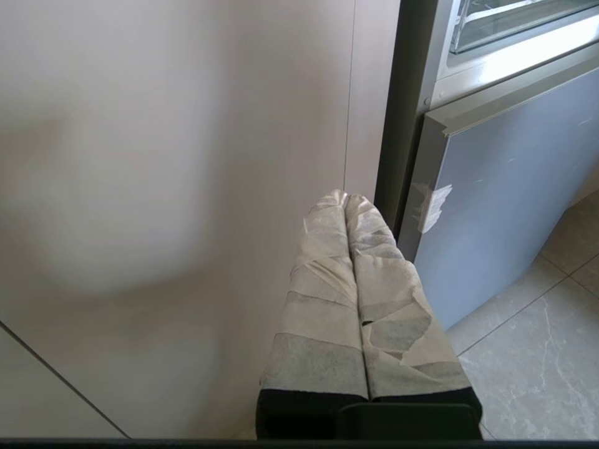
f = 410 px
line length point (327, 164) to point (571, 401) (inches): 40
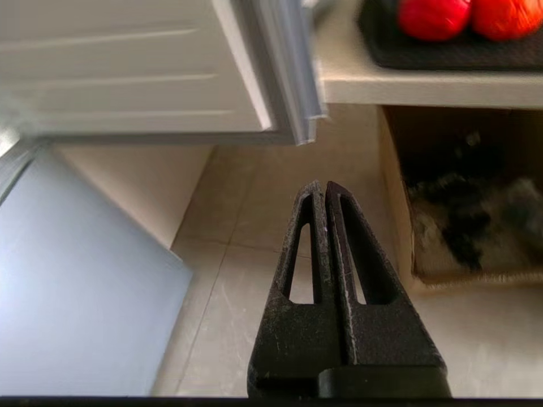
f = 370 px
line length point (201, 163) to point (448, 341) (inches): 40
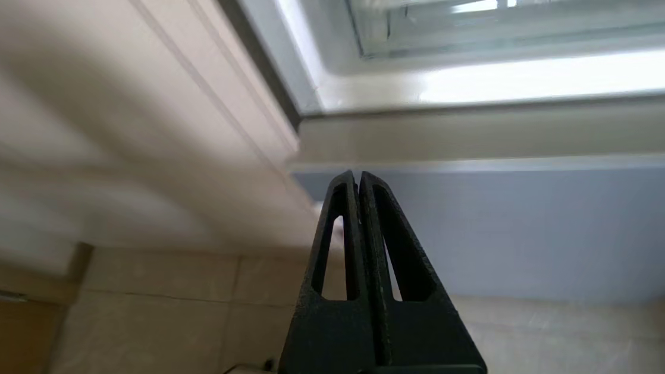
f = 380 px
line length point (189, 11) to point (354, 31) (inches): 6
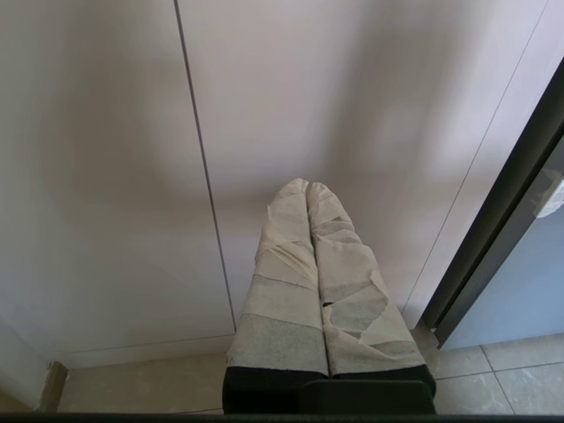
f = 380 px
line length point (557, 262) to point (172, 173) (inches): 31
